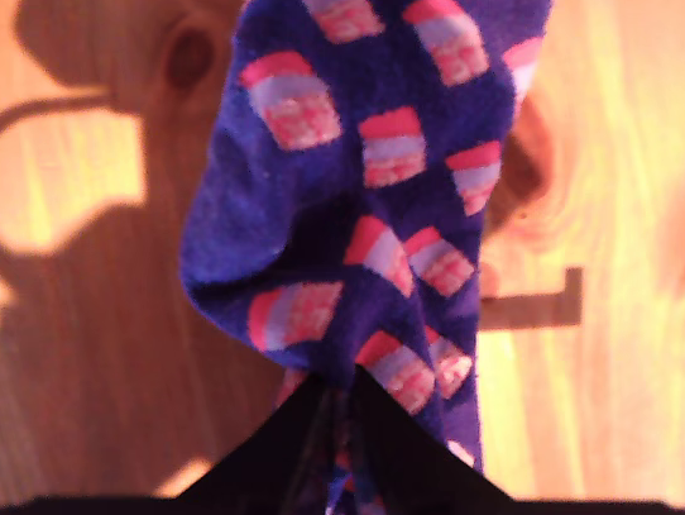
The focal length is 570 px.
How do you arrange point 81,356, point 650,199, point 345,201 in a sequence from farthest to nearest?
point 650,199
point 81,356
point 345,201

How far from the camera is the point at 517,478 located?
185 mm

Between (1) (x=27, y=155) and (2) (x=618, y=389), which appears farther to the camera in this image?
(2) (x=618, y=389)

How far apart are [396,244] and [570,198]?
69 mm

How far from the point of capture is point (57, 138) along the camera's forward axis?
15.0 centimetres

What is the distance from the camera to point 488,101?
13.7 cm

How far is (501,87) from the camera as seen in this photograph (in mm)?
137

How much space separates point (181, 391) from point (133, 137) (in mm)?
72

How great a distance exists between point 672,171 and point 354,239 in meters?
0.11

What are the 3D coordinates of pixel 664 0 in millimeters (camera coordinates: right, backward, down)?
(94, -171, -75)

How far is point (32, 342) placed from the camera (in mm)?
156

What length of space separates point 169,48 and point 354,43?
5.5cm

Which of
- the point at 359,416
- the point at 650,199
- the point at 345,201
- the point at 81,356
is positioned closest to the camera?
the point at 359,416

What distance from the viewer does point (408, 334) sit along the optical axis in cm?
13.4

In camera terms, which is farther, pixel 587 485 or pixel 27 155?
pixel 587 485

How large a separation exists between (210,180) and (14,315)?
73 mm

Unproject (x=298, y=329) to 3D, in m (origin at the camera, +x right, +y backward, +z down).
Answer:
(-0.009, -0.122, 0.015)

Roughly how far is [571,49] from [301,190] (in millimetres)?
97

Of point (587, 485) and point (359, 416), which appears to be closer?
point (359, 416)

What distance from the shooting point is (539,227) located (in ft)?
0.57

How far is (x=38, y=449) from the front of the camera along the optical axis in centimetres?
16.1

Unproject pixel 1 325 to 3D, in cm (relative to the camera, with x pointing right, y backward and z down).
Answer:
(-9.2, -15.4, 1.8)

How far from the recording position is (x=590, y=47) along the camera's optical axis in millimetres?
170
